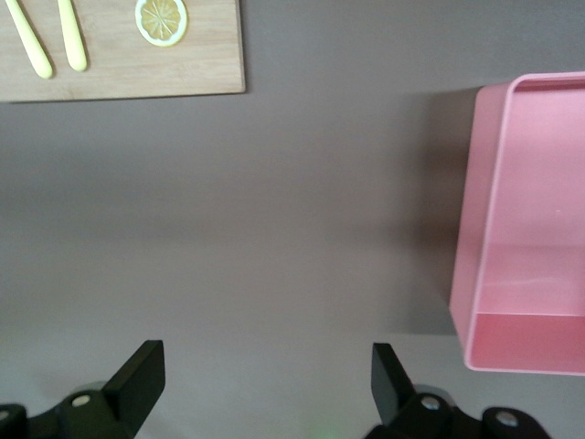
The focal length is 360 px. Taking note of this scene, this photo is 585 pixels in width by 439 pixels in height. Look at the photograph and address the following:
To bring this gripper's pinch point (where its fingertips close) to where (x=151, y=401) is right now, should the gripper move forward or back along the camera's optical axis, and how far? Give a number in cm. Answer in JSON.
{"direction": "back", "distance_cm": 2.9}

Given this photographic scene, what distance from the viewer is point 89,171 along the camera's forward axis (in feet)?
1.583

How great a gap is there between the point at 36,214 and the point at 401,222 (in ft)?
1.718

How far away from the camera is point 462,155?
1.384 feet

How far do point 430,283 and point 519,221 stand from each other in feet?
0.442

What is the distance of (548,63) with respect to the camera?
1.240ft

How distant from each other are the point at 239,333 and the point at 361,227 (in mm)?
256

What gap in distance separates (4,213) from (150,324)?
27.1cm

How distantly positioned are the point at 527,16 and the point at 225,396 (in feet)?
2.206

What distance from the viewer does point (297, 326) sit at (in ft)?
1.754

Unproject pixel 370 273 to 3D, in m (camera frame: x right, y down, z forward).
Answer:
(0.105, 0.072, 0.489)

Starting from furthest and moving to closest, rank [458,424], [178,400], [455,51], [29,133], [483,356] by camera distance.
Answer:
[178,400] → [29,133] → [483,356] → [455,51] → [458,424]

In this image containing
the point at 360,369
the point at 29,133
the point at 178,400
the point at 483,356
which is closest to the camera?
the point at 483,356

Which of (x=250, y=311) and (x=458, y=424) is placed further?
(x=250, y=311)

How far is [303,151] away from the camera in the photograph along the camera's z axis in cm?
44.1

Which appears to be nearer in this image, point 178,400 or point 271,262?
point 271,262

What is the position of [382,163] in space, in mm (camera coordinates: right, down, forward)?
(108, -71, 435)

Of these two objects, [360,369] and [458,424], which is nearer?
[458,424]

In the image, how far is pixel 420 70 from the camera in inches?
15.54

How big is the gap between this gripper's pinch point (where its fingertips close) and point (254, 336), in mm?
407

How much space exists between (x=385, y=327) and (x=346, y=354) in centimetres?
7.6

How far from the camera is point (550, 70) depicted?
38.0 cm

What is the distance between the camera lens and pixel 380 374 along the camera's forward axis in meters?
0.133

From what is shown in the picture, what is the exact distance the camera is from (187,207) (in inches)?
19.09

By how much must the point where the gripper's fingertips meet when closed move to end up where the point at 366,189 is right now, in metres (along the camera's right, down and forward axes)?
(0.101, -0.099, 0.285)

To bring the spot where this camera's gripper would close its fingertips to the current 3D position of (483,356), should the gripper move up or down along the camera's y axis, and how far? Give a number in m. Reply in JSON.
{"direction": "down", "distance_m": 0.103}

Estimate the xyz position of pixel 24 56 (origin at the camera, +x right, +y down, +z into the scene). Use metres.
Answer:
(-0.328, -0.200, 0.425)
